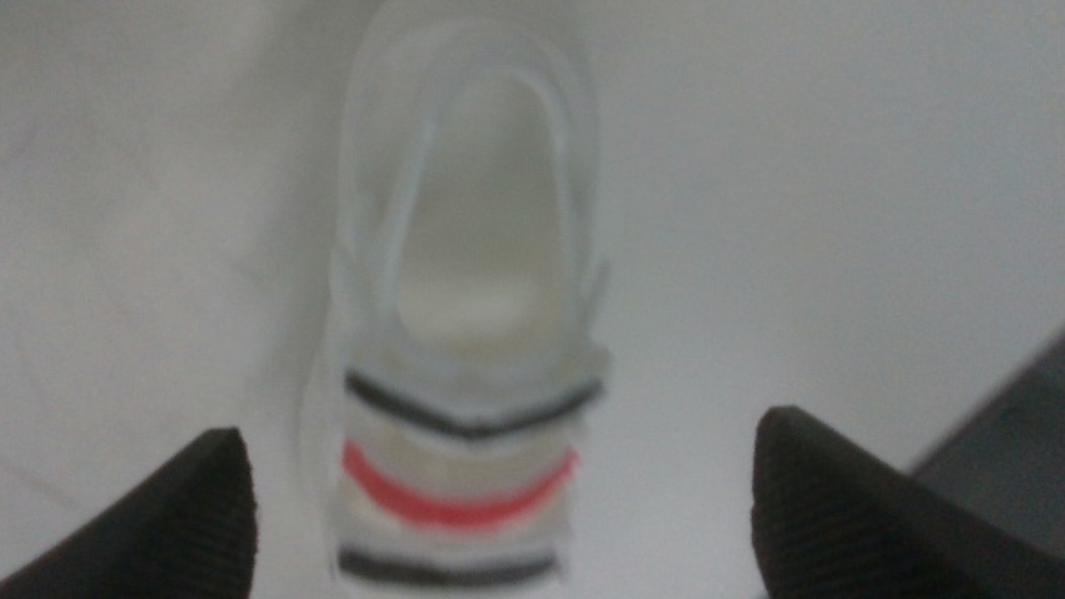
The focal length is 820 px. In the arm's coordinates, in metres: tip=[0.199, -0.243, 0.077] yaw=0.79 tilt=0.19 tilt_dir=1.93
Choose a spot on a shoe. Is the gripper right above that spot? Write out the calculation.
Shoe: at (470, 288)
Going straight down, the gripper lands at: (511, 452)
Gap right in the image ≈ -0.003 m
Gap up in the image ≈ 0.021 m
Image right, in the arm's axes = (cos(yaw), sin(yaw)) = (cos(0.79), sin(0.79)) = (0.704, 0.710)
Image up, in the arm's axes = (-sin(yaw), cos(yaw)) = (-0.710, 0.704)
Move = gap right · image right + gap up · image up = -0.003 · (0.704, 0.710) + 0.021 · (-0.710, 0.704) = (-0.017, 0.013) m
Goal = tip + move = (0.199, -0.243) + (-0.017, 0.013) = (0.182, -0.230) m
Distance to move = √((-0.017)² + 0.013²) = 0.021 m
Lined up (within 0.02 m)? 0.021 ≥ 0.02, so no
